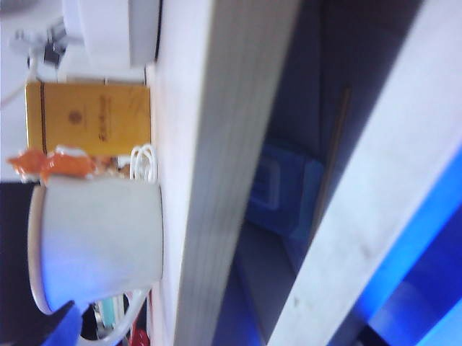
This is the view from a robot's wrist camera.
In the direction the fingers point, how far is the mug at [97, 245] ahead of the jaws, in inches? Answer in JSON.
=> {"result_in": 3.7}
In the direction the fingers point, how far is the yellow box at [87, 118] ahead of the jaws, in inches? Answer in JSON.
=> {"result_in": 11.3}
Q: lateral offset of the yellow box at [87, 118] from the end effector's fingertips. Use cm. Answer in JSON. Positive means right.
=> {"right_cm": -16.5}
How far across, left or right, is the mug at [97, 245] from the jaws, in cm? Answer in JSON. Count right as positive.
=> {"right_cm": -8.2}
